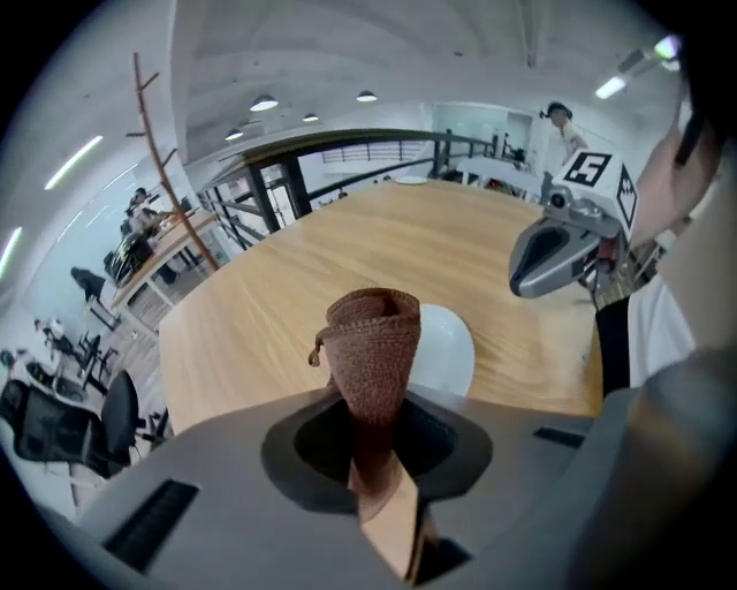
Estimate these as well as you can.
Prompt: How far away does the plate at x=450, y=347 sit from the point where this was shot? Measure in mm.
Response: 188

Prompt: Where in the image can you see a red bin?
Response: not in the image

